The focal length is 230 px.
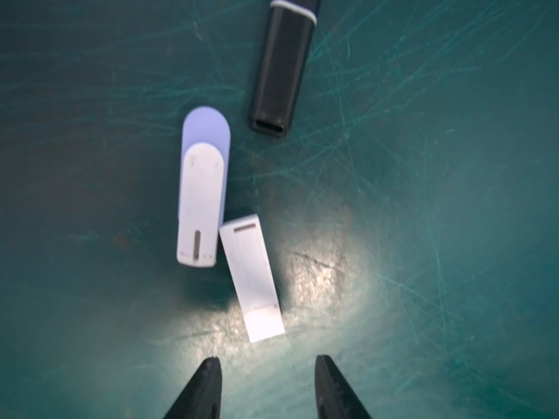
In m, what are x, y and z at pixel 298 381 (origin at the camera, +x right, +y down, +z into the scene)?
(0.010, 0.090, 0.128)

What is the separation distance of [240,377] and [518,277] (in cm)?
16.3

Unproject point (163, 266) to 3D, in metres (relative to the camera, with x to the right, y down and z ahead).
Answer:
(-0.054, 0.025, 0.106)

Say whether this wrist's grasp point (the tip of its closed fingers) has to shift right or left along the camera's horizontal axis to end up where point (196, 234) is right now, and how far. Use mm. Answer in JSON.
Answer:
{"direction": "left", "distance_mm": 32}

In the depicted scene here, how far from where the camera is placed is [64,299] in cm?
10.2

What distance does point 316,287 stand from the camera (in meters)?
0.119

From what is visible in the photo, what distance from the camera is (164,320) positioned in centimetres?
11.1

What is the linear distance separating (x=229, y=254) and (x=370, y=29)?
0.106 meters

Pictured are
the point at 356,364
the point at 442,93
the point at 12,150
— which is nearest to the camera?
the point at 12,150

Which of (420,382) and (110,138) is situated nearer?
(110,138)

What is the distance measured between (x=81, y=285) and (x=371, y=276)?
13.9cm

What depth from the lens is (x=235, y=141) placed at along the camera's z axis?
10.0cm

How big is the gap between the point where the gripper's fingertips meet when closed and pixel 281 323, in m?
0.021

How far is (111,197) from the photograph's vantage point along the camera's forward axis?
0.097 m

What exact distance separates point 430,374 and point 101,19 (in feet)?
0.749

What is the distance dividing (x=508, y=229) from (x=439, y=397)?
0.338ft

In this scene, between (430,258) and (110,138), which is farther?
(430,258)

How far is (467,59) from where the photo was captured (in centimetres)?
10.8

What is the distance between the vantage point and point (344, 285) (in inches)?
4.77

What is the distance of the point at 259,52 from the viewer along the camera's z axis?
3.75 inches

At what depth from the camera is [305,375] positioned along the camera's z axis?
5.06 inches

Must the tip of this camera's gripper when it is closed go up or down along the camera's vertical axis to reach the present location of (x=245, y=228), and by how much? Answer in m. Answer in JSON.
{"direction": "up", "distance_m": 0.046}

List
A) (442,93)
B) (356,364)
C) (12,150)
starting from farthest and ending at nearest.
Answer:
(356,364), (442,93), (12,150)

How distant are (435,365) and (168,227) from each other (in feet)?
0.546

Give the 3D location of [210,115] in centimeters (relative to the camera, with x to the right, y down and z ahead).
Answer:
(-2.8, -3.5, 9.5)

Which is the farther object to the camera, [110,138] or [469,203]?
[469,203]

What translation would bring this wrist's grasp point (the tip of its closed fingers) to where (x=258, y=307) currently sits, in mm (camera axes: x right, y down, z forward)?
(-6, -10, 17)
